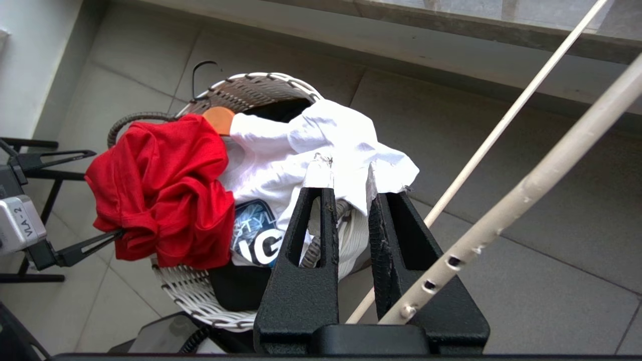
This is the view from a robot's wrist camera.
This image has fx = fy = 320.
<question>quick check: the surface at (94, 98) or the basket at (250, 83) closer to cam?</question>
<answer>The surface at (94, 98) and the basket at (250, 83) differ in depth, and the closer of them is the basket at (250, 83).</answer>
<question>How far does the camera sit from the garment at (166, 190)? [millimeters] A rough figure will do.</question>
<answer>The camera is separated from the garment at (166, 190) by 398 mm.</answer>
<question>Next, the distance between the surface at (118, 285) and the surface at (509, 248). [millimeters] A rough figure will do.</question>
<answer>The actual distance between the surface at (118, 285) and the surface at (509, 248) is close to 1130 mm.</answer>
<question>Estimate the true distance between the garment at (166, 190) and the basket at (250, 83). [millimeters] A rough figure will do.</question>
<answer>A straight line from the garment at (166, 190) to the basket at (250, 83) would be 189 mm long.</answer>
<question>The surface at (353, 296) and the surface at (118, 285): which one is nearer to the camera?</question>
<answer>Of the two, the surface at (353, 296) and the surface at (118, 285), the one nearest the camera is the surface at (353, 296).</answer>
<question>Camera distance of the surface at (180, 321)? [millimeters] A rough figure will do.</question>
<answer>The camera's distance to the surface at (180, 321) comes out to 562 mm.</answer>
